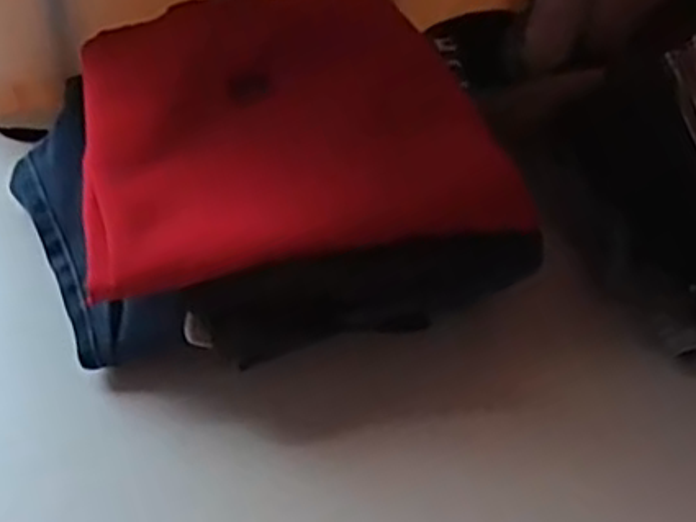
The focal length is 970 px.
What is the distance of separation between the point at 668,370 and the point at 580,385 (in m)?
0.053

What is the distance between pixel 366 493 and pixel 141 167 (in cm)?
23.6

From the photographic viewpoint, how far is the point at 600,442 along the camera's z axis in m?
0.611

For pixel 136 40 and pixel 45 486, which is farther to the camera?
pixel 136 40

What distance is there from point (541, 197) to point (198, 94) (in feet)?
0.770

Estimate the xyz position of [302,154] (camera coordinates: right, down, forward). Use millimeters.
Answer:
(-25, -58, 526)

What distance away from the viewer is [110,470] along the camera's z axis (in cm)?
52.4

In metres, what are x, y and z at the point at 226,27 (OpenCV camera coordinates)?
(-0.073, -0.142, 0.582)

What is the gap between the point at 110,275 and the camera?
0.494m

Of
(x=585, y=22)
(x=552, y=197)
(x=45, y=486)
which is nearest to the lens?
(x=45, y=486)

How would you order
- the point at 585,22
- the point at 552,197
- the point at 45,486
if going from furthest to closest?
1. the point at 585,22
2. the point at 552,197
3. the point at 45,486

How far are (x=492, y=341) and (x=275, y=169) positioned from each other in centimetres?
18.4

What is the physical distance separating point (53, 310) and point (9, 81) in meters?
0.198

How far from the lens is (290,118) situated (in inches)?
21.47

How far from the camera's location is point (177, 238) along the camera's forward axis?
494 millimetres

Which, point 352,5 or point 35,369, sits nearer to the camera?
point 35,369

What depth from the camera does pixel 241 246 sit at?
1.619 feet

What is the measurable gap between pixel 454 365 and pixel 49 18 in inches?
14.32

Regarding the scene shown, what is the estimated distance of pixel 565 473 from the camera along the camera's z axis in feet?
2.000

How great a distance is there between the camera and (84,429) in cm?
53.2

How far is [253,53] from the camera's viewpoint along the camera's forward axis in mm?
573

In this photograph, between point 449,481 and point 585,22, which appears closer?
point 449,481

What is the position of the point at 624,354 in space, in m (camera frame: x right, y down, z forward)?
(0.170, 0.057, 0.610)
